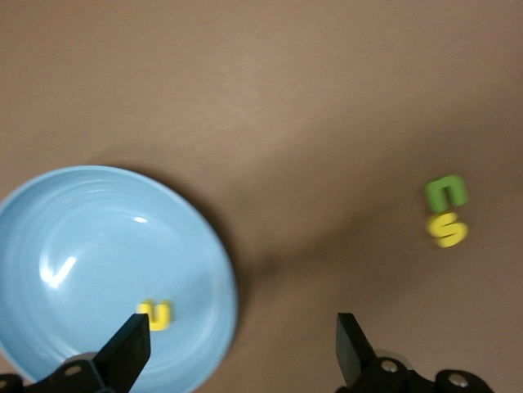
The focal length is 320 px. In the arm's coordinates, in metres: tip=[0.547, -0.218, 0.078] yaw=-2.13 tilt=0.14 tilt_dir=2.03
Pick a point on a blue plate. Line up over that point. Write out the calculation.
Blue plate: pixel (99, 241)
Going straight down, the gripper lands at: (259, 256)
Error right in the picture ~ -0.125 m
Error up in the picture ~ 0.015 m
Picture right, in the arm's axes = (cos(yaw), sin(yaw)) = (cos(-2.13), sin(-2.13)) = (-0.531, -0.848)
Picture up, in the arm's axes = (-sin(yaw), cos(yaw)) = (0.848, -0.531)
Move = error right * picture right + error up * picture up = -0.125 * (-0.531, -0.848) + 0.015 * (0.848, -0.531) = (0.079, 0.098) m
Goal = tip + move = (0.547, -0.218) + (0.079, 0.098) = (0.626, -0.120) m
Distance to move = sqrt(0.079**2 + 0.098**2) = 0.126 m
Lined up already (within 0.02 m)? 0.126 >= 0.02, so no
